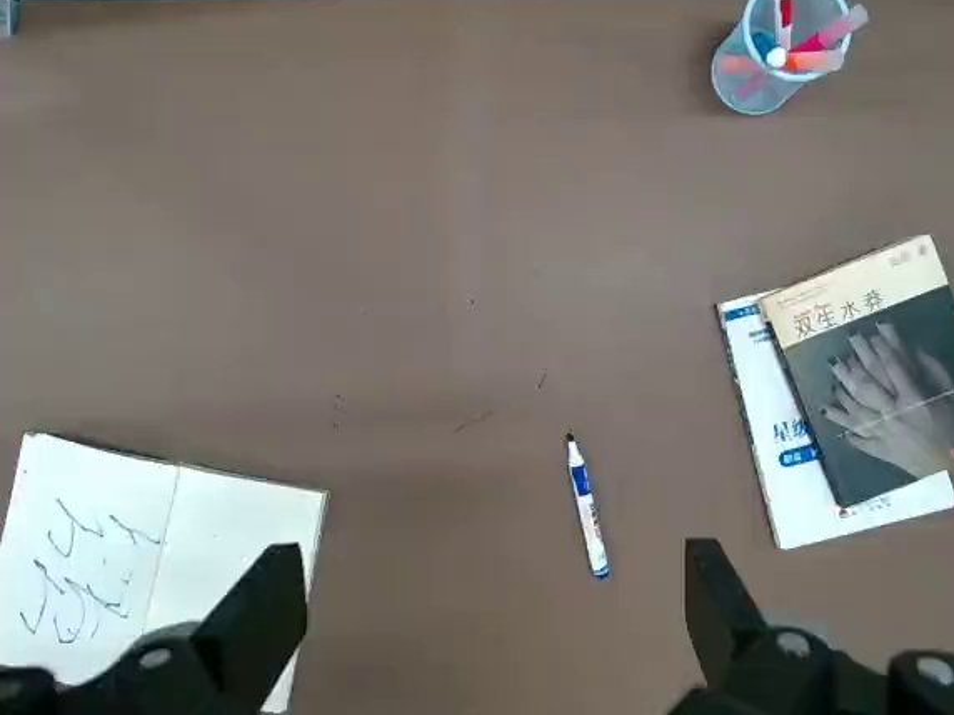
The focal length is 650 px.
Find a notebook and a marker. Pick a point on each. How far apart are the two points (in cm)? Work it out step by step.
Notebook: pixel (150, 557), depth: about 59.1 cm
Marker: pixel (584, 505), depth: about 59.9 cm
Difference in the image plane: about 40.3 cm
Depth difference = 59.9 - 59.1 = 0.8 cm
Total distance = sqrt(difference in the image plane^2 + depth difference^2) = sqrt(40.3^2 + 0.8^2) = 40.3 cm
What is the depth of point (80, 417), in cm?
60.7
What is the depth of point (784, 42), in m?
0.53
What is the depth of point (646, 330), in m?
0.61
